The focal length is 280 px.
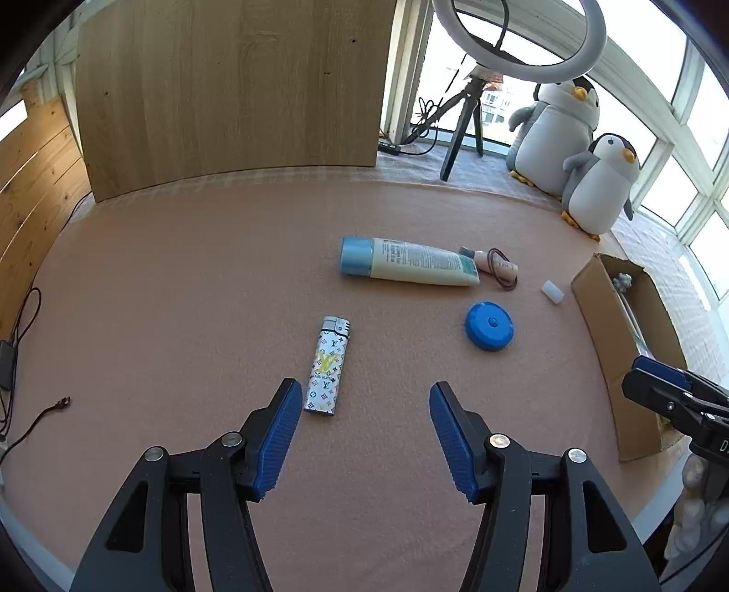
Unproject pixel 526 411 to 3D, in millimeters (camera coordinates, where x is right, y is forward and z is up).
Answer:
(147, 216, -93)

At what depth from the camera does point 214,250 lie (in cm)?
28.0

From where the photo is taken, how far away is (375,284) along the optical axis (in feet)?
0.901

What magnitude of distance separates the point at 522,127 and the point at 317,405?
0.613m

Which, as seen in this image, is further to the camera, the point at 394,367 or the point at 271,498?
the point at 394,367

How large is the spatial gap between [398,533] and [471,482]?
0.145 m

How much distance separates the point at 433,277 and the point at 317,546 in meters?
0.252

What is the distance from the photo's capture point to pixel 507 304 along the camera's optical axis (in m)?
0.281

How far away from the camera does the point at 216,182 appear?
356mm

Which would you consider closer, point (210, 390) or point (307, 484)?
point (307, 484)

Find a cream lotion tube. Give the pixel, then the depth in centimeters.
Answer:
[410,263], 26.0 centimeters

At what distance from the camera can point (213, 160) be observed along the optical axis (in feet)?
1.149

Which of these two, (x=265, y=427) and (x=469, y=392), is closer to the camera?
(x=265, y=427)

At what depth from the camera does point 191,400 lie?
191 mm

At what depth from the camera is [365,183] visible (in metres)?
0.375

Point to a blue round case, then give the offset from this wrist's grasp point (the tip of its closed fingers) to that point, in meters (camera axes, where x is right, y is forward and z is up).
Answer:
[489, 326], offset (0.115, 0.116, 0.020)

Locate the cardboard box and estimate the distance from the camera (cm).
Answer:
(606, 328), 24.2 cm

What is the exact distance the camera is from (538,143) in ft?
1.298

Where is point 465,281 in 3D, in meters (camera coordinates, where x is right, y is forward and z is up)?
(0.101, 0.271, 0.030)

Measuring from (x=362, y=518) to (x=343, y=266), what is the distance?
213mm

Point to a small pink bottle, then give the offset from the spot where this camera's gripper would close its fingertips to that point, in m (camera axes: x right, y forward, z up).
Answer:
[497,269], offset (0.146, 0.158, 0.081)

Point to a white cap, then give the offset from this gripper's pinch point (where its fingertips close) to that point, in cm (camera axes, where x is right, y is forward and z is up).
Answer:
(552,292), offset (22.8, 15.9, 5.7)

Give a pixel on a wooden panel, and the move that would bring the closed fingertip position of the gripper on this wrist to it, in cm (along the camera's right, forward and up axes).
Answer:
[233, 91], offset (-19.2, 14.7, 35.0)
